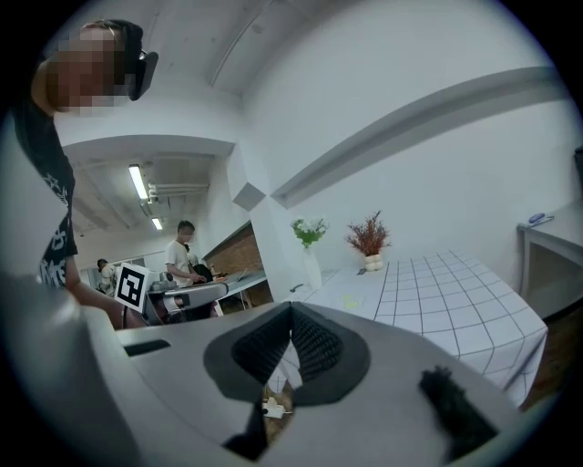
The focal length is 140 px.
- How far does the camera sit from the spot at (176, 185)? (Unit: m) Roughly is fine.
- approximately 2.37m
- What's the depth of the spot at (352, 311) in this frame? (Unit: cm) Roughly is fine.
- approximately 37cm
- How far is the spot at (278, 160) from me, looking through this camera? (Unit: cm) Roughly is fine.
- approximately 100cm
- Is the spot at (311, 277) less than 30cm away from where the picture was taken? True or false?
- false
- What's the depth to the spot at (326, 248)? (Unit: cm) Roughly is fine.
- approximately 102cm
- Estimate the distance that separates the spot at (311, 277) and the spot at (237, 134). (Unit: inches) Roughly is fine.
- approximately 62in
